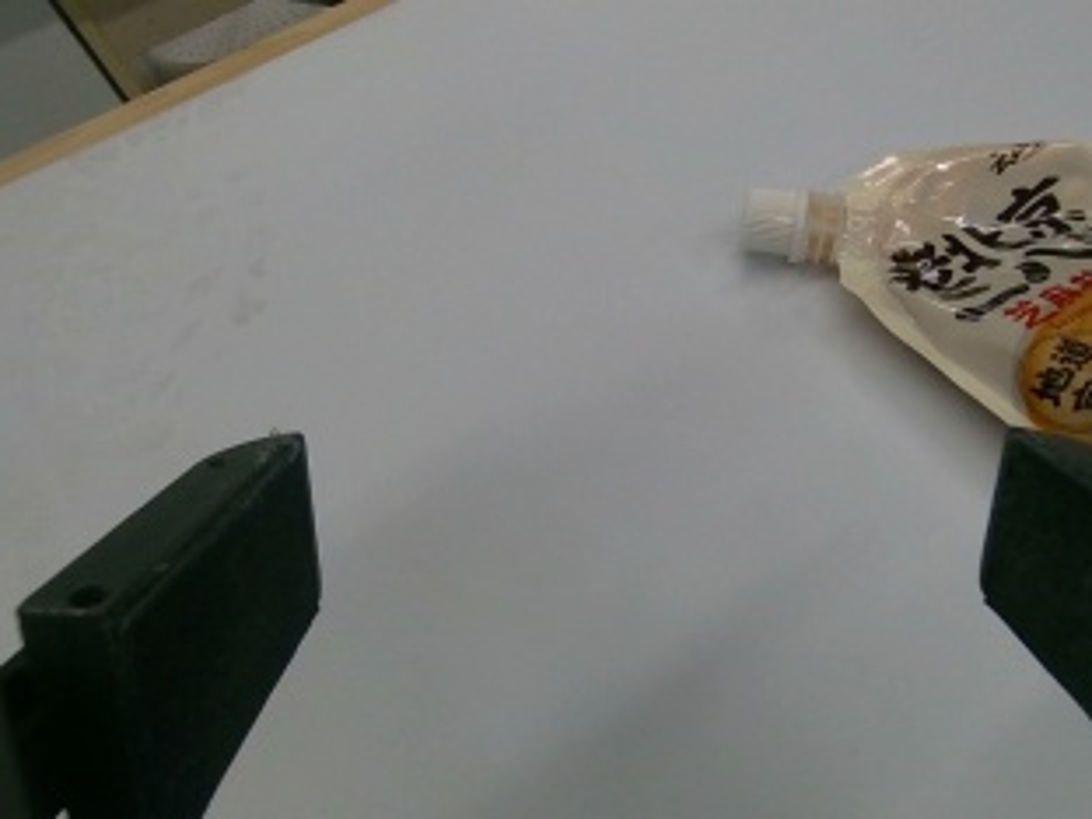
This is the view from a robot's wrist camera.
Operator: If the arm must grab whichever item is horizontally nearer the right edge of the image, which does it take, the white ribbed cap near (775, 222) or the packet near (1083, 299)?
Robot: the packet
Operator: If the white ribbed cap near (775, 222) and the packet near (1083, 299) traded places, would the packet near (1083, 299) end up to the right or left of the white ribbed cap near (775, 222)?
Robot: left
